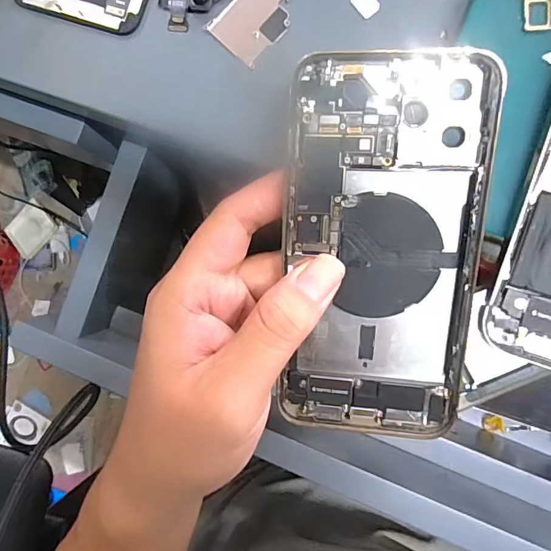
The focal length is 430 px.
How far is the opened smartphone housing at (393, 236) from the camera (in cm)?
18.1
